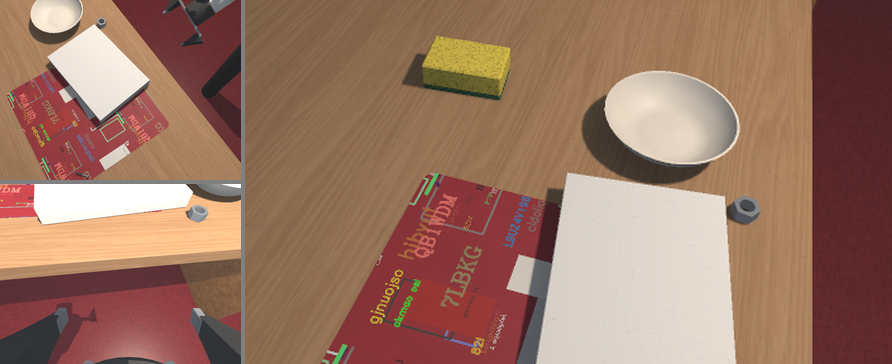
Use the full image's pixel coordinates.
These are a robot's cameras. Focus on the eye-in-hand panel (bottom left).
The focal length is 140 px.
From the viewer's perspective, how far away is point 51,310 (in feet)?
3.228

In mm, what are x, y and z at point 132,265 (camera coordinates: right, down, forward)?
(17, -12, 199)

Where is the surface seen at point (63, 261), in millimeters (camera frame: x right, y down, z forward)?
(-69, -15, 174)

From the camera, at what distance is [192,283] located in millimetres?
1050

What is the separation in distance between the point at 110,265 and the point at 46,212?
0.355 feet

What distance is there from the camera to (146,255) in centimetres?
18.4

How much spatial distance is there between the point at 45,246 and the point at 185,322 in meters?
1.031

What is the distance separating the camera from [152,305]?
1.022 meters

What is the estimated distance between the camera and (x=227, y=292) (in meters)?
0.737

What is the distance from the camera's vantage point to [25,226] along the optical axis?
0.202 meters

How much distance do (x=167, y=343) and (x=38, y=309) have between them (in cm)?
89.2

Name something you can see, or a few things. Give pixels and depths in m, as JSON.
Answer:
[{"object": "nut", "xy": [197, 215], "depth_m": 0.215}]

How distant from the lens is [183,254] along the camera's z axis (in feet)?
0.629

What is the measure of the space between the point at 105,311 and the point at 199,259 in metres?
0.863

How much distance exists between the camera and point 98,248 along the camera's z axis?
0.186 metres
